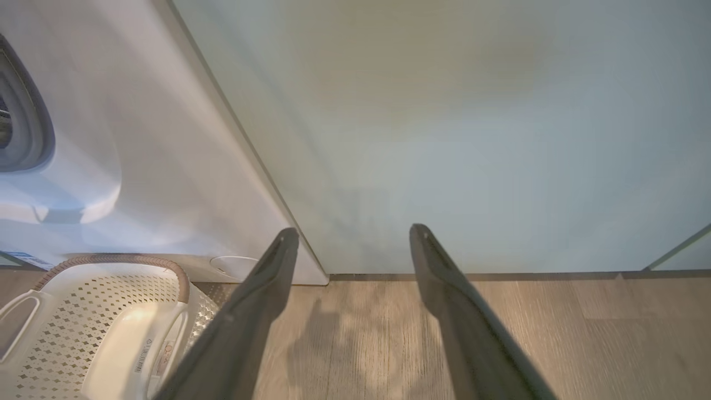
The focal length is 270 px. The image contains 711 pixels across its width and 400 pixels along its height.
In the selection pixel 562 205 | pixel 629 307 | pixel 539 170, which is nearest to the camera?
pixel 539 170

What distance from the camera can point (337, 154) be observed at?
0.20 m

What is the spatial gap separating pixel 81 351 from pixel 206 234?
1.293 feet

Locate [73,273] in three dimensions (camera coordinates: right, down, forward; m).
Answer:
(-0.459, 0.115, 0.411)

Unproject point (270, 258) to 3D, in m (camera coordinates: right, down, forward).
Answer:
(-0.027, 0.018, 0.086)

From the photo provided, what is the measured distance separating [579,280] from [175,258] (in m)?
0.62

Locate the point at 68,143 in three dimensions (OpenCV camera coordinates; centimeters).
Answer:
(-26.7, -5.5, 23.3)

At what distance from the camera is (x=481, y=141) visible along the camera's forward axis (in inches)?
7.23

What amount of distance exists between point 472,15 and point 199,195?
256 millimetres

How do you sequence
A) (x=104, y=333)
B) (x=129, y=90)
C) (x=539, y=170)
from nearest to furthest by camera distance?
(x=129, y=90) → (x=539, y=170) → (x=104, y=333)

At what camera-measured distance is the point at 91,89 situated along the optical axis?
164 millimetres

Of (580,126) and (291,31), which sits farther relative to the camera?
(580,126)

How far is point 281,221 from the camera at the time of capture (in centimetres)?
28.6

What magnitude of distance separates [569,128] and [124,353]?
69.7cm

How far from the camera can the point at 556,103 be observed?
6.19 inches

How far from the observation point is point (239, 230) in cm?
30.6

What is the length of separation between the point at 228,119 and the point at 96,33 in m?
0.08

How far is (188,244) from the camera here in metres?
0.35

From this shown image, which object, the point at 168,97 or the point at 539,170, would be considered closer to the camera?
the point at 168,97

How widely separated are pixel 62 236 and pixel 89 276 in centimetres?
10.5

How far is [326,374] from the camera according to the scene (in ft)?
1.29

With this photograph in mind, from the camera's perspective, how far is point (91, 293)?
1.452ft

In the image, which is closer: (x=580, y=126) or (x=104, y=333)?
(x=580, y=126)
